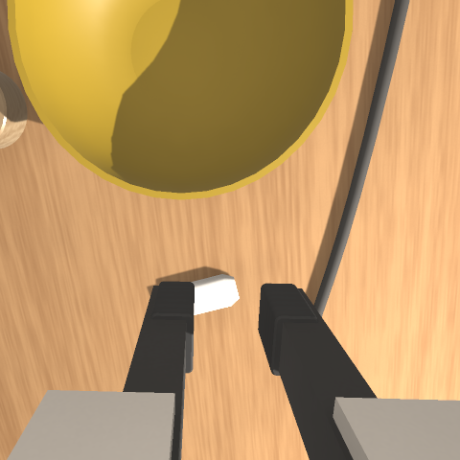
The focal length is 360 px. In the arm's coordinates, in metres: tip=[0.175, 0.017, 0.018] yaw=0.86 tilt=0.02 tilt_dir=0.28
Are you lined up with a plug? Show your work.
Plug: at (215, 293)
Spot straight below the gripper: (208, 222)
Gap right in the picture: about 0.005 m
Gap up in the picture: about -0.041 m
Picture right, in the arm's axes = (cos(yaw), sin(yaw)) = (cos(0.86), sin(0.86)) = (0.652, 0.758)
Picture up, in the arm's axes = (-sin(yaw), cos(yaw)) = (-0.758, 0.652)
Move = gap right * picture right + gap up * picture up = 0.005 * (0.652, 0.758) + (-0.041) * (-0.758, 0.652) = (0.034, -0.023) m
Goal = tip + move = (0.175, 0.017) + (0.034, -0.023) = (0.209, -0.006) m
Length of the move = sqrt(0.034^2 + (-0.023)^2) = 0.041 m
Lined up (within 0.02 m)? 0.041 >= 0.02, so no
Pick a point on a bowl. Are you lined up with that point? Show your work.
Bowl: at (180, 84)
Spot straight below the gripper: (208, 222)
Gap right in the picture: about -0.017 m
Gap up in the picture: about 0.075 m
Picture right, in the arm's axes = (cos(yaw), sin(yaw)) = (cos(0.86), sin(0.86)) = (0.652, 0.758)
Picture up, in the arm's axes = (-sin(yaw), cos(yaw)) = (-0.758, 0.652)
Move = gap right * picture right + gap up * picture up = -0.017 * (0.652, 0.758) + 0.075 * (-0.758, 0.652) = (-0.068, 0.036) m
Goal = tip + move = (0.175, 0.017) + (-0.068, 0.036) = (0.107, 0.053) m
Length of the move = sqrt((-0.068)^2 + 0.036^2) = 0.077 m
Lined up (within 0.02 m)? 0.077 >= 0.02, so no
